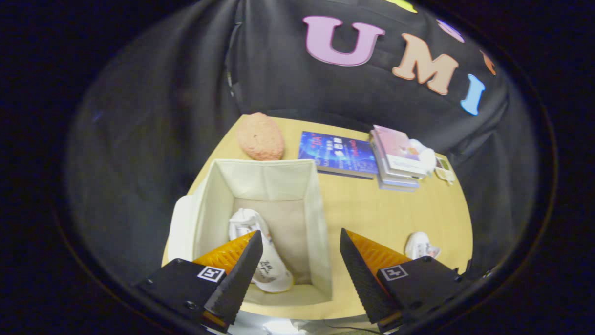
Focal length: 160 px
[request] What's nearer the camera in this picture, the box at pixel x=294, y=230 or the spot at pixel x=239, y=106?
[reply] The nearer one is the box at pixel x=294, y=230.
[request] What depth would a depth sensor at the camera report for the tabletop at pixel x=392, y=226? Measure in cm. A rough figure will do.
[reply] Maybe 37cm.
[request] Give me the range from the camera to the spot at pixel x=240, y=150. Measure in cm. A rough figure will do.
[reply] About 55cm.
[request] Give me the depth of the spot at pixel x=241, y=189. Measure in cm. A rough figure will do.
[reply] About 36cm.
